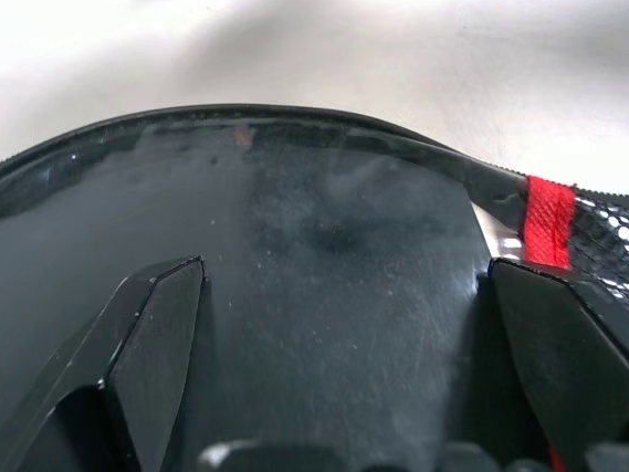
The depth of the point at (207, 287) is 107 millimetres.
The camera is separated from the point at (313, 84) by 169 millimetres.
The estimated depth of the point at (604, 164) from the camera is 142 millimetres.
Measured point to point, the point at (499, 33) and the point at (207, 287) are 171 millimetres apart.
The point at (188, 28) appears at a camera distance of 193 millimetres.
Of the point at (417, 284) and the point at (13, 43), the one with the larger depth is the point at (13, 43).
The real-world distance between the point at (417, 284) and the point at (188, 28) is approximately 159 millimetres.
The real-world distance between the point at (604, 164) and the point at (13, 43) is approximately 236 millimetres.
